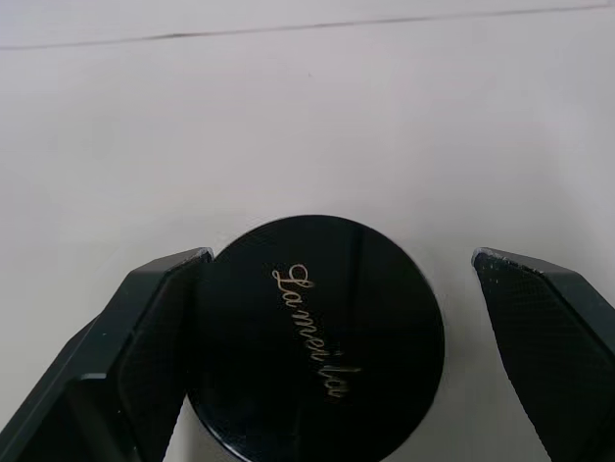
What's the z-distance of the point at [411, 339] from the camera? Use cm. A rough figure will do. 7 cm.
Guess how far the black compact located at [316, 340] is from the lens. Use cm. A rough figure will do. 7 cm.
How far is the point at [432, 390] from where the picture was taken? Use cm. A rough figure will do. 7 cm.
Report the depth value at the point at [319, 392]. Use cm. A rough figure will do. 7 cm.
Report the depth value at the point at [493, 181]. Use cm. A rough figure will do. 12 cm.
